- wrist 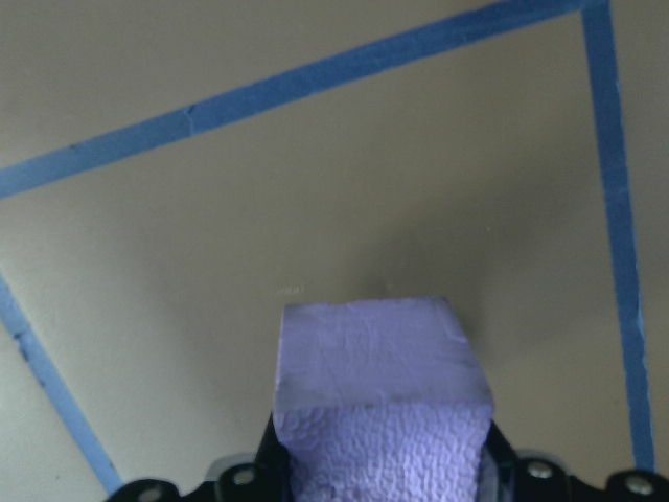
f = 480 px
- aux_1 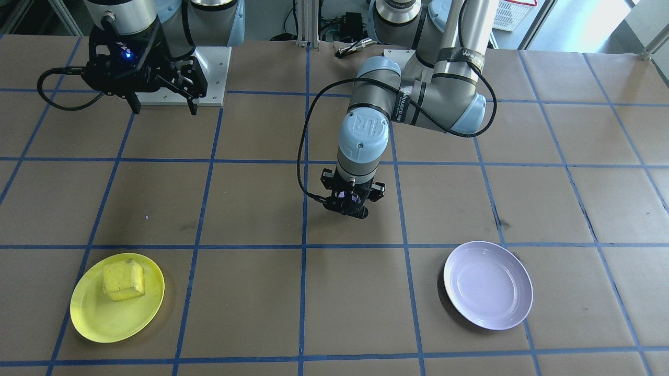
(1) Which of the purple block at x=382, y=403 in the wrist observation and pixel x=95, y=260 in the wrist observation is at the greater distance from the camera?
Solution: Looking at the purple block at x=382, y=403 in the wrist observation and pixel x=95, y=260 in the wrist observation, the one further back is pixel x=95, y=260 in the wrist observation.
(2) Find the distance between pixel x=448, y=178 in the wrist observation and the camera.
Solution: The distance between the lens and pixel x=448, y=178 in the wrist observation is 17.8 cm.
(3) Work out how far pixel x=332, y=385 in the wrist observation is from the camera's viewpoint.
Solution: The distance between the camera and pixel x=332, y=385 in the wrist observation comes out to 12.5 cm.
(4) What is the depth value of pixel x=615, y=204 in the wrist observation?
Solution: The distance between the lens and pixel x=615, y=204 in the wrist observation is 18.3 cm.
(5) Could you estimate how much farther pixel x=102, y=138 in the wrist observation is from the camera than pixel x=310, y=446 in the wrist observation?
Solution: Subtracting the depth of pixel x=310, y=446 in the wrist observation from that of pixel x=102, y=138 in the wrist observation gives 4.8 cm.
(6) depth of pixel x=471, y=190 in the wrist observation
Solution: Looking through the camera, pixel x=471, y=190 in the wrist observation is about 18.0 cm away.
